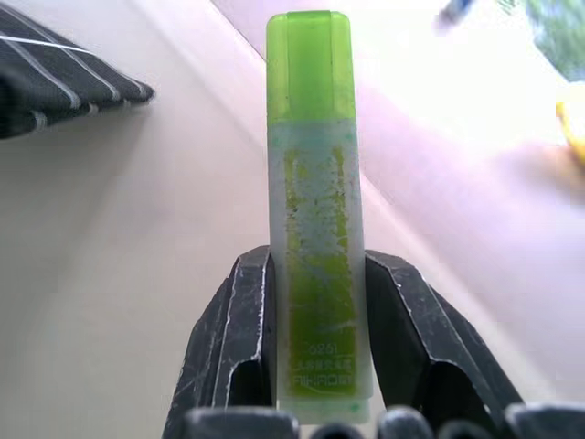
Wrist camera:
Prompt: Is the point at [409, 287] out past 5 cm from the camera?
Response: Yep

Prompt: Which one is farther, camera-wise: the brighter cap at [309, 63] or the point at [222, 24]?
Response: The point at [222, 24]

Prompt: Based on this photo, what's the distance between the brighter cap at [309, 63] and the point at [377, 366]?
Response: Around 7.5 cm

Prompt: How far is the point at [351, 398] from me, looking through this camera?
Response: Around 8.5 cm

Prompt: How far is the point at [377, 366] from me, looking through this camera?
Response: Around 7.9 cm

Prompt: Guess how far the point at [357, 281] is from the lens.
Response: Around 8.6 cm

